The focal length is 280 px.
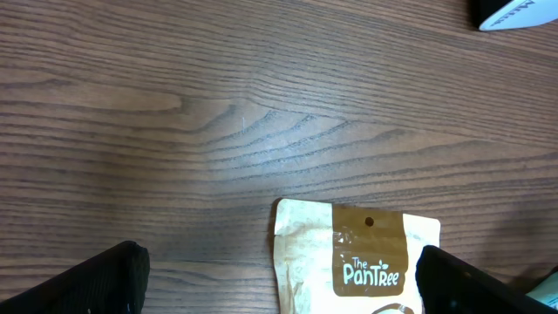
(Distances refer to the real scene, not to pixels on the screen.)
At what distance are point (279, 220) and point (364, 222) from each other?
6.9cm

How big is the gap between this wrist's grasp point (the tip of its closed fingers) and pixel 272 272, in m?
0.141

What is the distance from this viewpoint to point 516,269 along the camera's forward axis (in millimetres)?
276

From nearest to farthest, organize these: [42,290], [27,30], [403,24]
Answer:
1. [42,290]
2. [27,30]
3. [403,24]

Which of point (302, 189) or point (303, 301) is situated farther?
point (302, 189)

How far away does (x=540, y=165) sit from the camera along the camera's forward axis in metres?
0.280

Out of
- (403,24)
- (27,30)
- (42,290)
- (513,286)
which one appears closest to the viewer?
(42,290)

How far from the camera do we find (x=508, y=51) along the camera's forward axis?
10.61 inches

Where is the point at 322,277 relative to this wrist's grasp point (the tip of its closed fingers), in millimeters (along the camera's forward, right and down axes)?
(107, 31, 52)

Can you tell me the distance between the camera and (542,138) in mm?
280

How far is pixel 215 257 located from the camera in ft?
0.705

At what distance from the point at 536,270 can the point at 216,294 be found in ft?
1.025

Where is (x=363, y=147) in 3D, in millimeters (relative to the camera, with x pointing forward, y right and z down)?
(239, 70, -8)

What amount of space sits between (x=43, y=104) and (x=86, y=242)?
0.325 feet

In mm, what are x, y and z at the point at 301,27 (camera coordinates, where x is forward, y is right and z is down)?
(226, 17, -104)

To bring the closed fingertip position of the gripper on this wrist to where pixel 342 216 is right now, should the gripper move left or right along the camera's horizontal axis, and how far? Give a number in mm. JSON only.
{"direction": "right", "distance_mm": 50}

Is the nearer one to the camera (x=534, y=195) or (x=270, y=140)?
(x=270, y=140)

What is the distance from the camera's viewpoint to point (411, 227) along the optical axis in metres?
0.242

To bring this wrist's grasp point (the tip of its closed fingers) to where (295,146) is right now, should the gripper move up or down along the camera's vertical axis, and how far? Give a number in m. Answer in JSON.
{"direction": "up", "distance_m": 0.043}

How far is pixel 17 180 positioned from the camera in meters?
0.187

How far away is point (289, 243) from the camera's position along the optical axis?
210 mm

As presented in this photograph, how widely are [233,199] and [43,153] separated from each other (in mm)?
132

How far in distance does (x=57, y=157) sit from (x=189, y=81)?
0.339 feet

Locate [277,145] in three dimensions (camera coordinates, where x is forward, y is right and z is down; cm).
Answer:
(22.4, -0.2, -1.0)

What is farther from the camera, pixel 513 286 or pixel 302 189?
pixel 513 286

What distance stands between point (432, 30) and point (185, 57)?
21.4cm

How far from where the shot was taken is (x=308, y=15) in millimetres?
227
